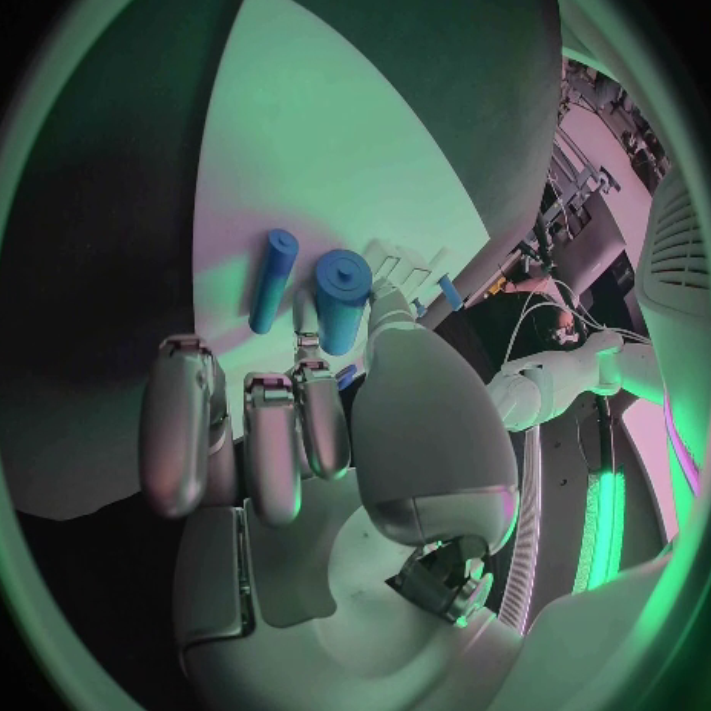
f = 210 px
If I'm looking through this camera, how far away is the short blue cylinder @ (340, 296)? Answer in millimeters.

It's roughly 113 mm from the lens.

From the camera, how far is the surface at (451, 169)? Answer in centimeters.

The surface at (451, 169) sits about 11 cm away.

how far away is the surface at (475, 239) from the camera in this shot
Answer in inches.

Approximately 10 in.

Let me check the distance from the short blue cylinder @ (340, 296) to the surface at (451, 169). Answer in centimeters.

The distance is about 11 cm.

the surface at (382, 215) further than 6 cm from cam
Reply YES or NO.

YES

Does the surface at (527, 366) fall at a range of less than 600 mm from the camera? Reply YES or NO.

YES

